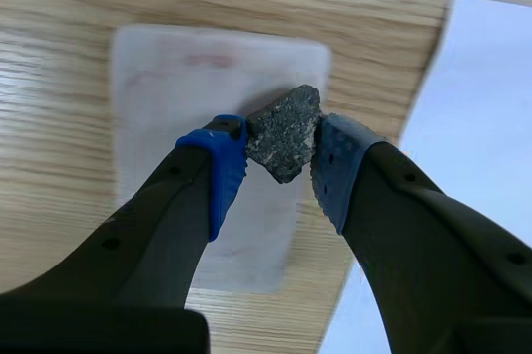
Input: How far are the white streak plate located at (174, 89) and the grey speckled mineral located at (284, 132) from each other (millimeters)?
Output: 38 millimeters
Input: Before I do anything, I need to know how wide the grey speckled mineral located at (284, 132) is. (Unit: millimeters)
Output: 22 millimeters
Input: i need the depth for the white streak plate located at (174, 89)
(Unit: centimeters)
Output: 12.0 centimeters
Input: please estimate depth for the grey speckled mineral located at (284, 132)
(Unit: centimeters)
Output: 12.9 centimeters
